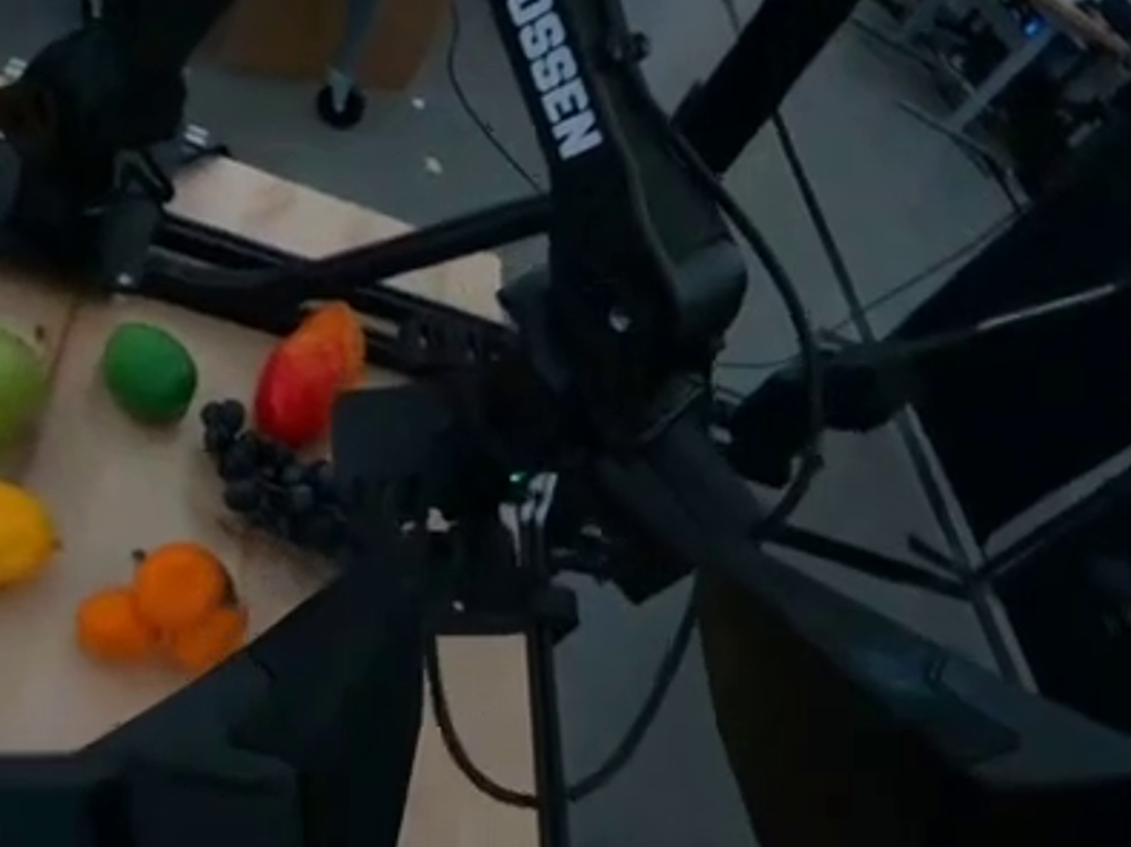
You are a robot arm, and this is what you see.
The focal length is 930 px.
Is the green lime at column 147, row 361 wider than 2.4 cm across?
=> yes
Toward which side of the image, left or right, must the green lime move to be horizontally centred?
=> right
